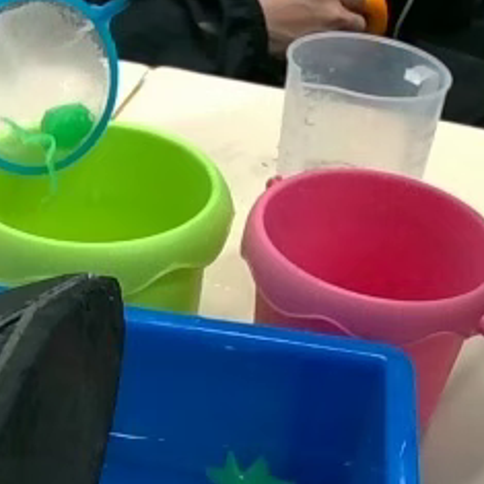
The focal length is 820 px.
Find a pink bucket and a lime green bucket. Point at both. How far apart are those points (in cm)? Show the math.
Pink bucket: pixel (359, 252), depth ≈ 38.7 cm
Lime green bucket: pixel (139, 211), depth ≈ 38.3 cm
Offset across the image ≈ 10.6 cm
Depth offset = 38.7 - 38.3 = 0.4 cm
Total distance = sqrt(offset across the image^2 + depth offset^2) = sqrt(10.6^2 + 0.4^2) = 10.6 cm
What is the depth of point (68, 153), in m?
0.343
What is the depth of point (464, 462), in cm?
36.6
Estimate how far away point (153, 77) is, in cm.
67.2
